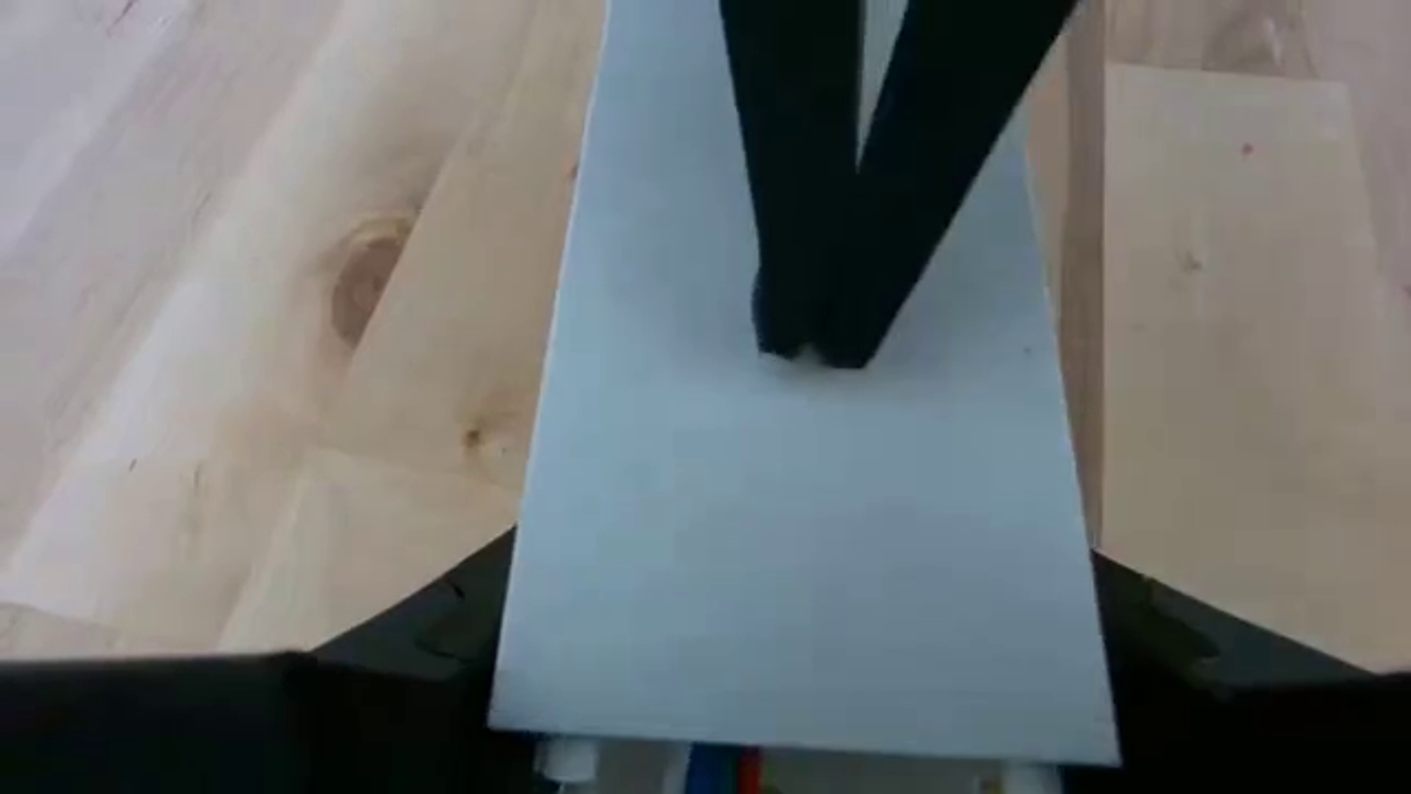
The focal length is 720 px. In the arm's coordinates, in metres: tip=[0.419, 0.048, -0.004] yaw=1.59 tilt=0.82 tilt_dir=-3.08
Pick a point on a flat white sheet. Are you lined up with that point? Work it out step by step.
Flat white sheet: at (805, 530)
Going straight down, the gripper lands at: (777, 529)
Error right in the image ~ 0.002 m
Error up in the image ~ -0.012 m
Image right, in the arm's axes = (cos(yaw), sin(yaw)) = (cos(1.59), sin(1.59)) = (-0.019, 1.000)
Image up, in the arm's axes = (-sin(yaw), cos(yaw)) = (-1.000, -0.019)
Move = error right * image right + error up * image up = 0.002 * (-0.019, 1.000) + (-0.012) * (-1.000, -0.019) = (0.012, 0.002) m
Target = tip + move = (0.419, 0.048) + (0.012, 0.002) = (0.431, 0.050) m
Length of the move = sqrt(0.012**2 + 0.002**2) = 0.012 m
Lined up (within 0.02 m)? 0.012 < 0.02, so yes
